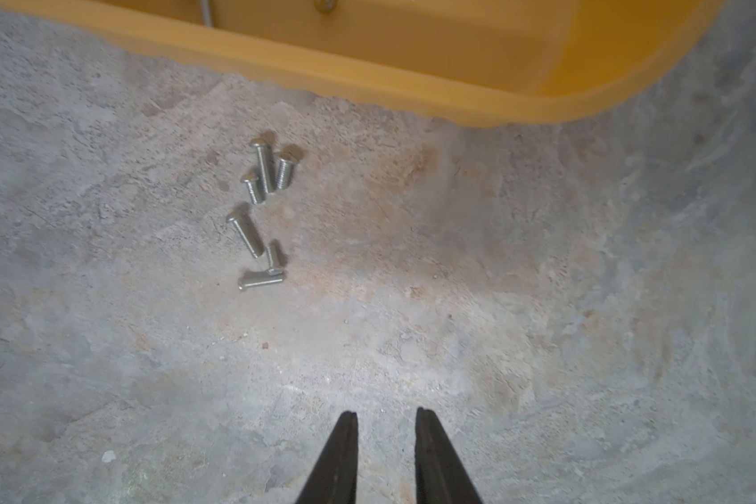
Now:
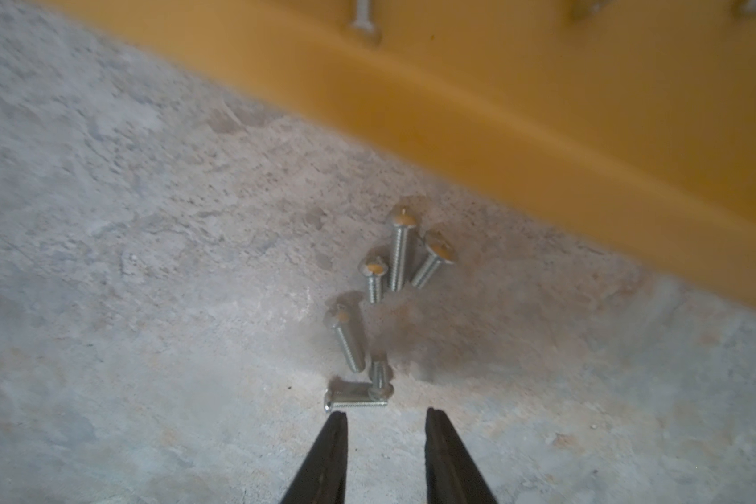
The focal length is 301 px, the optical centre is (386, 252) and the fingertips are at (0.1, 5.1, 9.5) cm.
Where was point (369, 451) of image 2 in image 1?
[283, 327]
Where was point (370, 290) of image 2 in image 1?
[251, 194]
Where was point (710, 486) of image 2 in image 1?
[540, 313]
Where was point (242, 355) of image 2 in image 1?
[183, 264]
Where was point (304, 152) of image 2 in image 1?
[199, 118]
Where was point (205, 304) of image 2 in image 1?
[154, 230]
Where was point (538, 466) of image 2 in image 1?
[407, 318]
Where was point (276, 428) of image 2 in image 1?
[214, 319]
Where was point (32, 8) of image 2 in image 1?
[41, 67]
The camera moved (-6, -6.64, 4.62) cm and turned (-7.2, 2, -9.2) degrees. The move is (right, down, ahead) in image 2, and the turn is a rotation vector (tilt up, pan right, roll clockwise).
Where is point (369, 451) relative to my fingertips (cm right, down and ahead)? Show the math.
In image 1: (283, 327)
Lens distortion: small
Corrected for the turn = (283, 327) rotated by (7.2, -2, 9.2) degrees = (266, 271)
Disparity in y = 271 − 451 = -180 px
Pixels from centre = 271 − 252 = 19 px
Depth = (focal length × move down − pixels from centre × move ahead) / disparity = (301 × (-6.64) − 19 × 4.62) / (-180) = (-1998.64 − 87.78) / (-180) = -2086.42 / (-180) = 11.6 cm
Right of the camera ≈ -0.7 cm
Down from the camera ≈ 7.2 cm
From the fingertips = (right, down, depth) − fingertips = (-0.7, 7.2, 11.6) − (0.1, 5.1, 9.5) = (-0.8, 2.1, 2.1) cm
Would the fingertips close on that exact spot? no
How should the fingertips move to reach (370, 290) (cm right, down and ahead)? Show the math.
In image 1: (251, 194)
Lens distortion: small
Corrected for the turn = (251, 194) rotated by (7.2, -2, 9.2) degrees = (248, 129)
Disparity in y = 129 − 290 = -161 px
Pixels from centre = 129 − 252 = -123 px
Depth = (focal length × move down − pixels from centre × move ahead) / disparity = (301 × (-6.64) − (-123) × 4.62) / (-161) = (-1998.64 − (-568.26)) / (-161) = -1430.38 / (-161) = 8.9 cm
Right of the camera = (x − centre x) × depth / focal length = (370 − 386) × 8.9 / 301 = -0.5 cm
Down from the camera = (y − centre y) × depth / focal length = (290 − 252) × 8.9 / 301 = 1.1 cm
From the fingertips = (right, down, depth) − fingertips = (-0.5, 1.1, 8.9) − (0.1, 5.1, 9.5) = (-0.6, -4.0, -0.6) cm
Would the fingertips close on that exact spot? no
